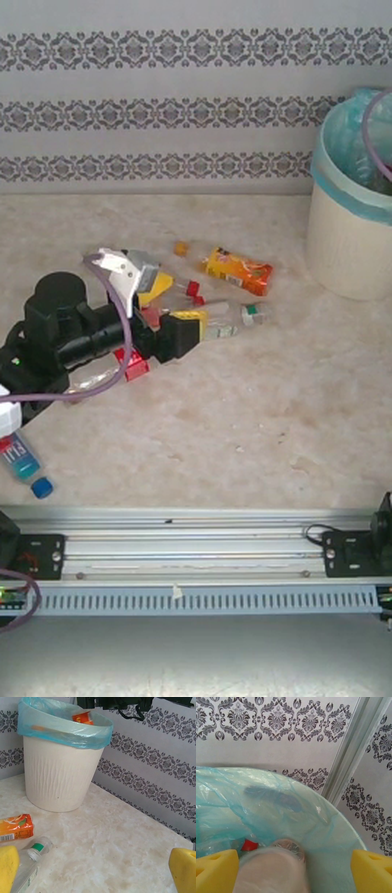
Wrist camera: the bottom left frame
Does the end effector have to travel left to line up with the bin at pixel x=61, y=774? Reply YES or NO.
YES

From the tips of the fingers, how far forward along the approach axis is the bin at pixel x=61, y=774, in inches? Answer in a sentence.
Depth-wise, along the approach, the bin at pixel x=61, y=774 lies in front of the fingers by 13.9 inches.

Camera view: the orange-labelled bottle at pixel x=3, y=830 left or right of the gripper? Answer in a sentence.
With the gripper as reference, the orange-labelled bottle at pixel x=3, y=830 sits to the left.

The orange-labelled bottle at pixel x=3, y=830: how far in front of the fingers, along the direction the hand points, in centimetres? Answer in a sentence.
The forward distance from the fingertips along the gripper's axis to the orange-labelled bottle at pixel x=3, y=830 is 22.9 centimetres.

